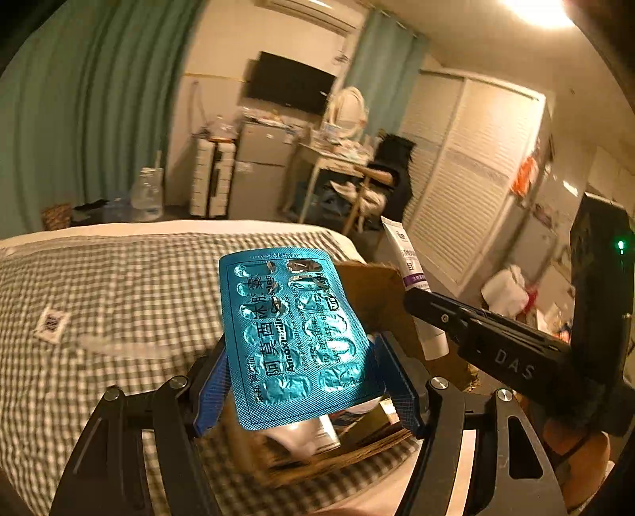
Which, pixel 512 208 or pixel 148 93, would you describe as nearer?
pixel 148 93

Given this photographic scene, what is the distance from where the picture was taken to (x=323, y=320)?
0.370 ft

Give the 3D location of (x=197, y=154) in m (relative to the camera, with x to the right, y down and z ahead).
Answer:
(-0.752, -0.800, 1.407)

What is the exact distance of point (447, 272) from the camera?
6.655ft

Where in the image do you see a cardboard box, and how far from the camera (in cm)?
(369, 294), 39.7 cm

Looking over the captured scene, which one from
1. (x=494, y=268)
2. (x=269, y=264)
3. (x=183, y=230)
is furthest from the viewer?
(x=494, y=268)

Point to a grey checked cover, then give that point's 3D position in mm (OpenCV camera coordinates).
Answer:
(99, 286), at (-399, 28, 343)

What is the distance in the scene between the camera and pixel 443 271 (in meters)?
2.072

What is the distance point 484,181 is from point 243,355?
7.566ft

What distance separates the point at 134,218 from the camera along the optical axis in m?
1.290

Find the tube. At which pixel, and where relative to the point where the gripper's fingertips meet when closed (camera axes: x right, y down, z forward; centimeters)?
(409, 270), offset (7.0, -3.6, 2.7)

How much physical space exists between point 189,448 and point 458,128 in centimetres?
263.1

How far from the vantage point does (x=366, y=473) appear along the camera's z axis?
24.3 cm

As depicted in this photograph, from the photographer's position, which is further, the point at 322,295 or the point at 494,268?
the point at 494,268

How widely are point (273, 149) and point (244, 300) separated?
5.993 ft

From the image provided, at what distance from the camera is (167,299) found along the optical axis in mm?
390

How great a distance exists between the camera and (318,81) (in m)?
1.676

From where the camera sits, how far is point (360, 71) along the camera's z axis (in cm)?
173.5

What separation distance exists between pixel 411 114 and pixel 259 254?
2914mm

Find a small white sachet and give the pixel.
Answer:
(52, 324)

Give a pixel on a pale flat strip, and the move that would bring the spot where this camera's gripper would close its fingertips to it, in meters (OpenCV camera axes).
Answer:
(123, 347), offset (-0.285, 0.083, 0.155)

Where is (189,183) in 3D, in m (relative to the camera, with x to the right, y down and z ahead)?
(-1.020, -0.764, 1.837)
